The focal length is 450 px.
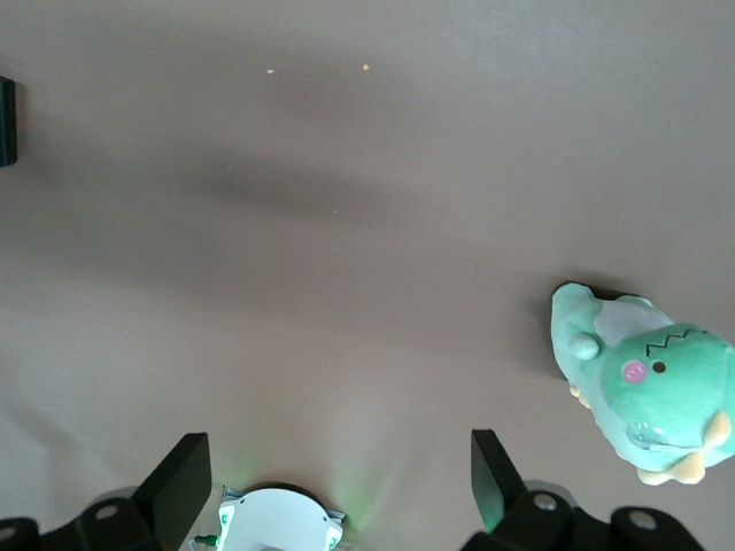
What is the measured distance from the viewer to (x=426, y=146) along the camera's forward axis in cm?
41.0

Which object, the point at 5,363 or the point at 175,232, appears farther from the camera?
the point at 5,363

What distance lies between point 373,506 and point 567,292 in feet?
1.414

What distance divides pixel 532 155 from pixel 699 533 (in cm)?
62.9

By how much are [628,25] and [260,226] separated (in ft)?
1.214

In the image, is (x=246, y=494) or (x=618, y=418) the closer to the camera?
(x=618, y=418)

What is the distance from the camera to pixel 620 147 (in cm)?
40.0

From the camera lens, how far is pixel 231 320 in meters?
0.512

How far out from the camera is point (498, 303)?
482 mm

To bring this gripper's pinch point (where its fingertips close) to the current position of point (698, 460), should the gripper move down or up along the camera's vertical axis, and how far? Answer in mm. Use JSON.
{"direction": "down", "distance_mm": 76}

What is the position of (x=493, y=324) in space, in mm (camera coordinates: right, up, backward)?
(137, -52, -495)

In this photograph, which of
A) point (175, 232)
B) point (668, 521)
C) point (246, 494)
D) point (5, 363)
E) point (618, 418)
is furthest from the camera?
point (246, 494)

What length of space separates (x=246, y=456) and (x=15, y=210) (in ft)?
1.342

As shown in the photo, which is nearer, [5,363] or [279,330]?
[279,330]

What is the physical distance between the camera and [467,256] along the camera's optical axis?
45.8cm

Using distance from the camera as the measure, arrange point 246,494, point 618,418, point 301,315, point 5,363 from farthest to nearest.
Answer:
point 246,494, point 5,363, point 301,315, point 618,418

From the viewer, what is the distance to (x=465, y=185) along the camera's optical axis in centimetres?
42.4

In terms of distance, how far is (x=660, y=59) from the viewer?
366mm

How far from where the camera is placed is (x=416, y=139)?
407mm

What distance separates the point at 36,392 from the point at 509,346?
2.002 ft

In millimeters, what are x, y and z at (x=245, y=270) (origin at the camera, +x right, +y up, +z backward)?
(-135, 8, -480)

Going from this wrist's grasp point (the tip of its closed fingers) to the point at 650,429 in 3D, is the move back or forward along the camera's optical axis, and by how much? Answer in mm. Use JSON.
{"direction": "forward", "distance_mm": 167}

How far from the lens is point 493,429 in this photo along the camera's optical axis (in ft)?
1.865

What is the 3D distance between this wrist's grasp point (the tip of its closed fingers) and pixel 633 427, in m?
0.283

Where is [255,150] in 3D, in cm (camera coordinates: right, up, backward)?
(-10.9, 12.0, -42.0)

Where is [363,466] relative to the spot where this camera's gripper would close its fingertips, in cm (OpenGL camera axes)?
(0.1, -20.4, -45.2)

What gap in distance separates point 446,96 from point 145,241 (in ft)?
1.114
